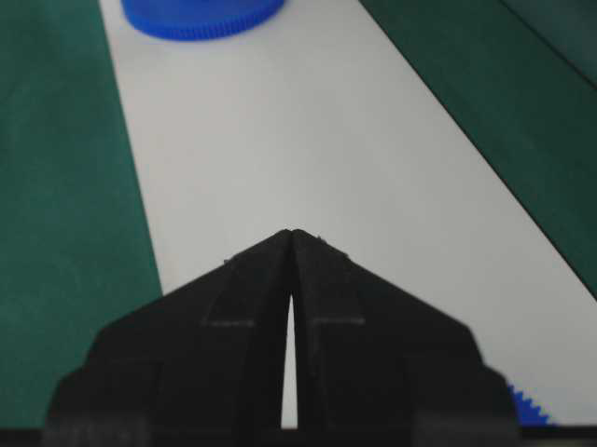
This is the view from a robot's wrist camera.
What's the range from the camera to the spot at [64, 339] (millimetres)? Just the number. 334
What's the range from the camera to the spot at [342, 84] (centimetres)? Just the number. 44.8
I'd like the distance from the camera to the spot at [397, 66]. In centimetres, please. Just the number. 45.3
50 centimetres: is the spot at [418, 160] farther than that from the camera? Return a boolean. false
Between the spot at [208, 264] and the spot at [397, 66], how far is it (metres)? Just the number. 0.214
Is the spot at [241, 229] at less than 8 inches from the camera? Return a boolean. false
